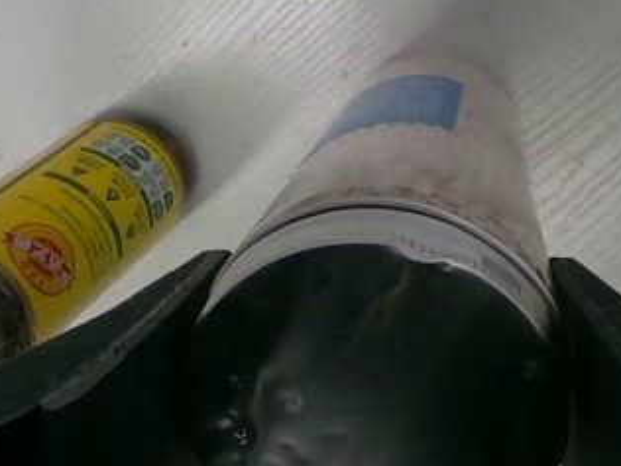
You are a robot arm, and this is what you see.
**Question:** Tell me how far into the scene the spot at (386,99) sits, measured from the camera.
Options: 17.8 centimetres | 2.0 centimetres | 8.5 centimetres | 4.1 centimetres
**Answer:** 17.8 centimetres

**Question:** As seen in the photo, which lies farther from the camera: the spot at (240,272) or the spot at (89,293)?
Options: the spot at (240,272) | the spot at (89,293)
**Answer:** the spot at (89,293)

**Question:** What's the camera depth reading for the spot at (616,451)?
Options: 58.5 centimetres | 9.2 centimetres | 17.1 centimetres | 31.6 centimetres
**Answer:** 9.2 centimetres

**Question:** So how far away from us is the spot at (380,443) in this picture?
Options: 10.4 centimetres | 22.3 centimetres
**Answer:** 10.4 centimetres

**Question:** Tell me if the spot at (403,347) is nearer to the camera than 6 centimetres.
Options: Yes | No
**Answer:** No

